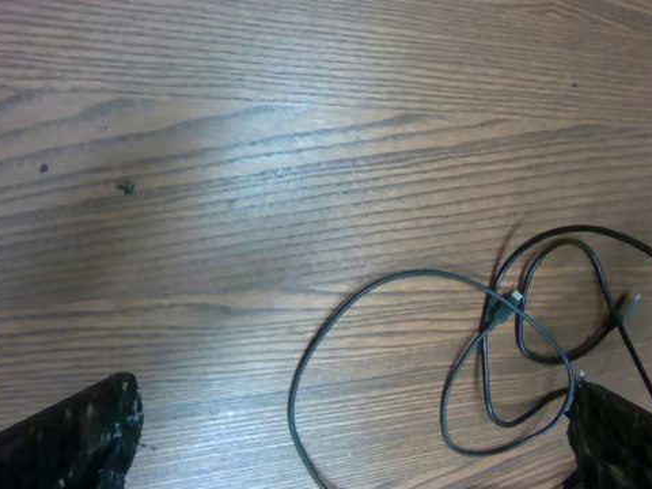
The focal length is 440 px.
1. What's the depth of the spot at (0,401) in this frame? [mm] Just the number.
271
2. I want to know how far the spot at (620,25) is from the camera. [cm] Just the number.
34.3
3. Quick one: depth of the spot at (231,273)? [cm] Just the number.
29.4
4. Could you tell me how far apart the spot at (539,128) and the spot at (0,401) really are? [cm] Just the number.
40.8
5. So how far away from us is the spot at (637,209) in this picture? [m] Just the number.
0.375
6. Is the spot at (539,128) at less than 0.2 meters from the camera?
no
